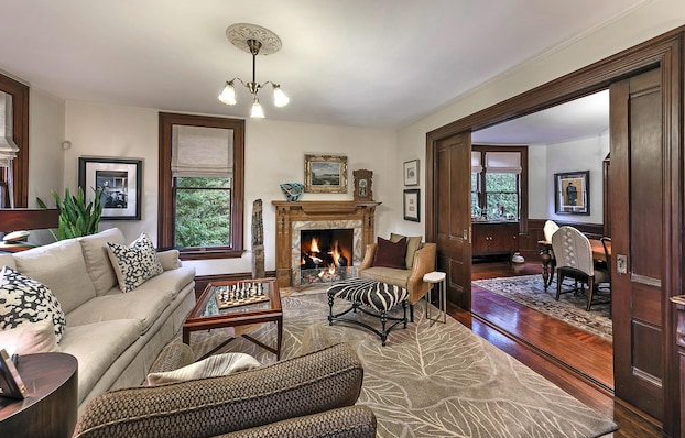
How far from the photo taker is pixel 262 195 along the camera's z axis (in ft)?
15.3

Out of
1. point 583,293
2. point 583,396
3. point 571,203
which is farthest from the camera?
point 571,203

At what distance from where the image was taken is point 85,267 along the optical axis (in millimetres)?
2471

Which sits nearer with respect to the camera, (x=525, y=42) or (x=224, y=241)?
(x=525, y=42)

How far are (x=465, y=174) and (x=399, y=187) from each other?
5.39 ft

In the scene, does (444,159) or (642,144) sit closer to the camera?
(642,144)

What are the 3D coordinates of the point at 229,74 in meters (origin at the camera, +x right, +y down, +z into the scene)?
(-1.16, -1.49, 2.98)

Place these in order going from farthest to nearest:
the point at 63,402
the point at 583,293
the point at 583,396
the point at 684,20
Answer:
the point at 583,293, the point at 583,396, the point at 684,20, the point at 63,402

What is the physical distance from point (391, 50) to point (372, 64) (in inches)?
11.5

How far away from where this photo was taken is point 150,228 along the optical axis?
419 cm

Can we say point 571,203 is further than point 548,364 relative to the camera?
Yes

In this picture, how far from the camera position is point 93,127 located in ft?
12.9

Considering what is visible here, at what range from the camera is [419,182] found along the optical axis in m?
4.50

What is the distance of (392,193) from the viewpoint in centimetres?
531

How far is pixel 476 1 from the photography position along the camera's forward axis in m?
1.86

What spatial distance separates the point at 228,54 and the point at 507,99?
268cm

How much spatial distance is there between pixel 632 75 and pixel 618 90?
0.35 feet

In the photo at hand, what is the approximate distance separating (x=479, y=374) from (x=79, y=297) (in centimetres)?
321

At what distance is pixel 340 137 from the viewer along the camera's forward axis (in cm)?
503

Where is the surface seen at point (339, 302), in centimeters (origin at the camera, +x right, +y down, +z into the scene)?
(-4, 112, 394)

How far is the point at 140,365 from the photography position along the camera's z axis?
6.98 feet

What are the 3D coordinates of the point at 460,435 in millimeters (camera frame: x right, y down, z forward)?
(688, 1258, 1716)

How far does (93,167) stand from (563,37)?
5416 mm
